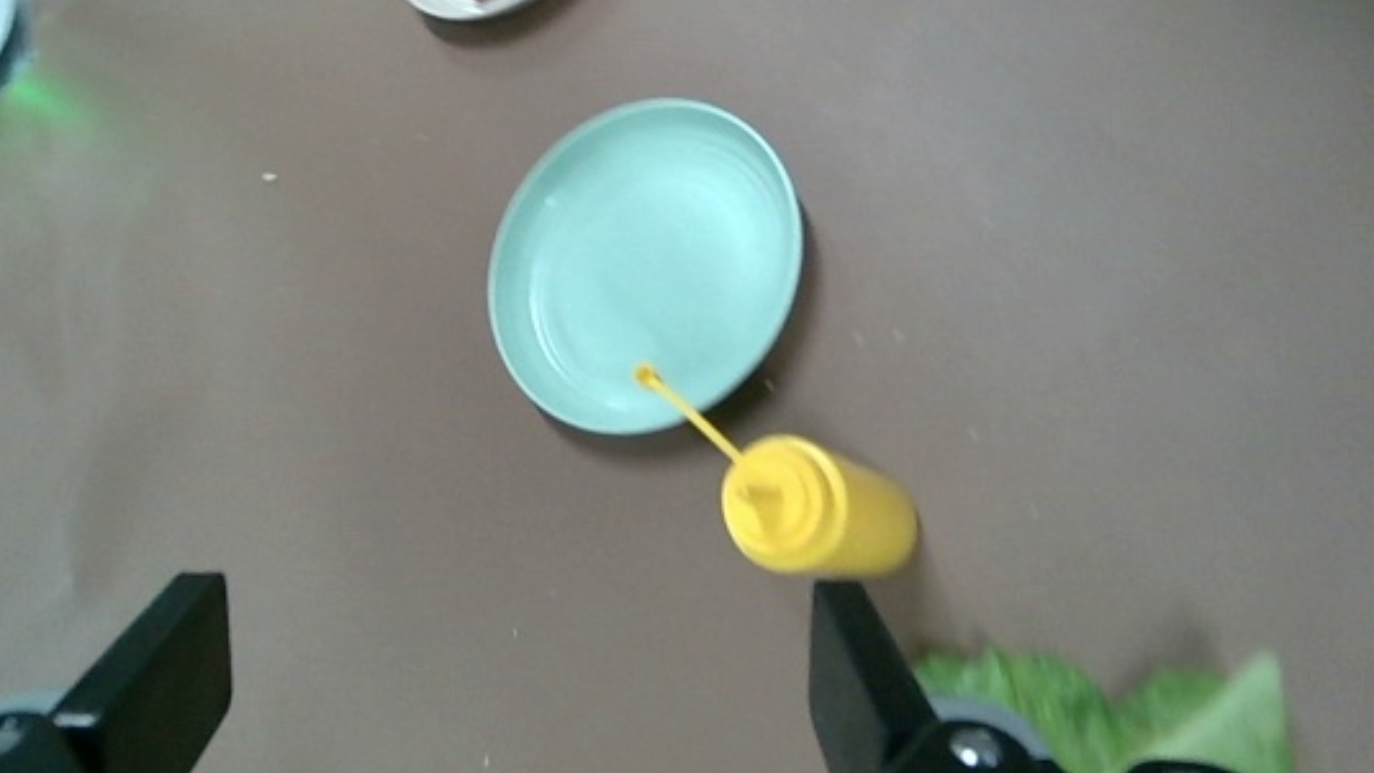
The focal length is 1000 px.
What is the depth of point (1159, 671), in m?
0.401
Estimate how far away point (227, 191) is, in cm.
81.9
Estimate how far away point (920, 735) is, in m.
0.109
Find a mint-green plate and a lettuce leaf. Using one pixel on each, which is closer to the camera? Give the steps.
Mint-green plate: pixel (648, 237), depth ≈ 59.3 cm
Lettuce leaf: pixel (1185, 712), depth ≈ 37.9 cm
Depths: 37.9 < 59.3
Answer: lettuce leaf
